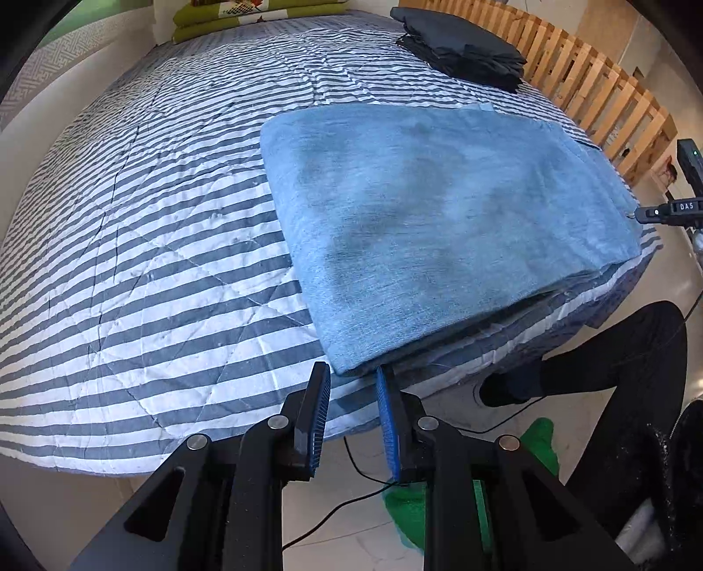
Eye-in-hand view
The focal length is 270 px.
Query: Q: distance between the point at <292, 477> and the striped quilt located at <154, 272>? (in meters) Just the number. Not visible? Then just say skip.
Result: 0.188
